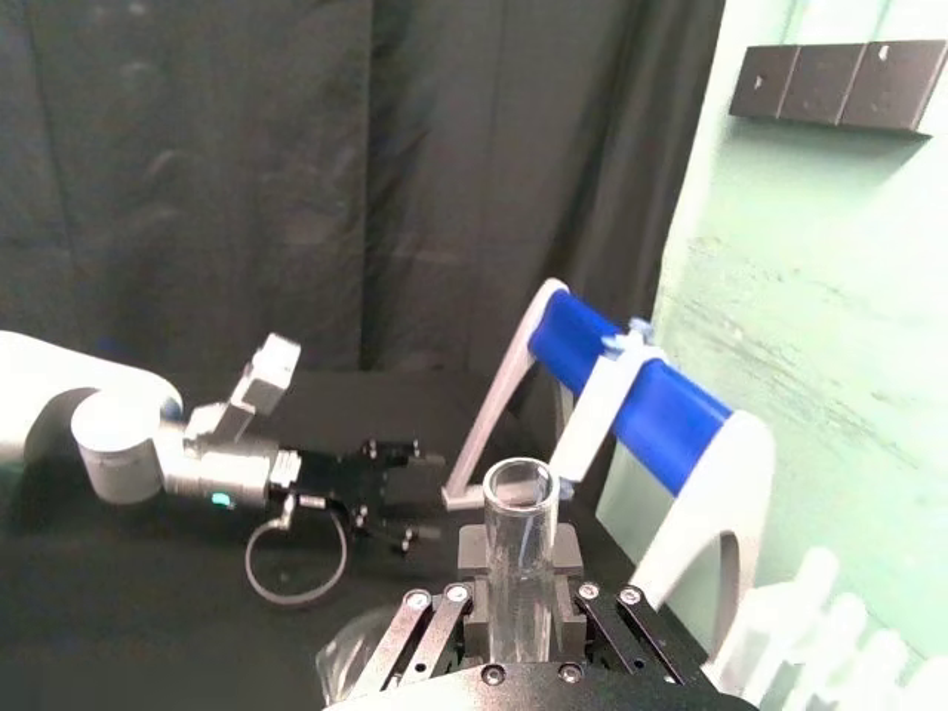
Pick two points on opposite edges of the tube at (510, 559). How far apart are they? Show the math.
Real span ≈ 1.8 cm
Edges: (488, 559), (551, 559)
Span in pixels = 551 - 488 = 63 px
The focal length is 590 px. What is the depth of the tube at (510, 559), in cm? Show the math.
Distance from the camera = focal length · real span / span in pixels = 590 · 1.8 / 63 = 16.9 cm
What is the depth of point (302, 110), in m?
0.753
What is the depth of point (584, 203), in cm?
92.2
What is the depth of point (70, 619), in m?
0.467
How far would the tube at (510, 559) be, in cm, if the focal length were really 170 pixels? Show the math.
Distance from the camera = focal length · real span / span in pixels = 170 · 1.8 / 63 = 4.9 cm
